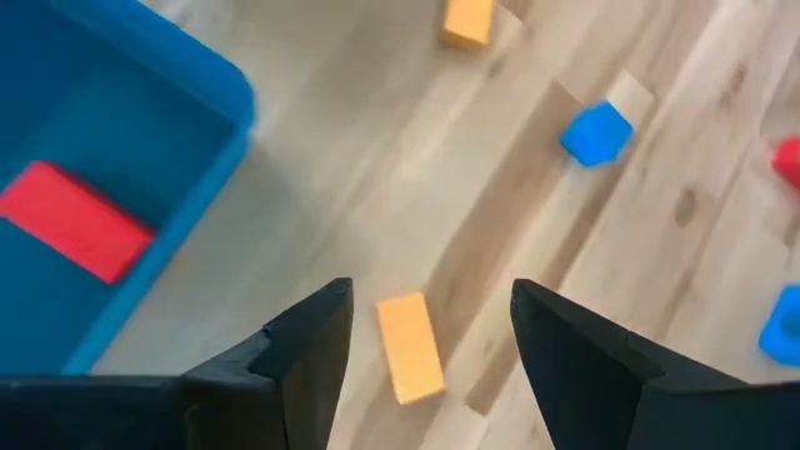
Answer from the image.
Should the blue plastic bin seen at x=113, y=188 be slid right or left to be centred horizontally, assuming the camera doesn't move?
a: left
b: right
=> b
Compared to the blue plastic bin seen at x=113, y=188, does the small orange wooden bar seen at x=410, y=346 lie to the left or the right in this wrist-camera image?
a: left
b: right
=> b
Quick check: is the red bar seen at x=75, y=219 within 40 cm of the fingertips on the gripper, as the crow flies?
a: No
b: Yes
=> b
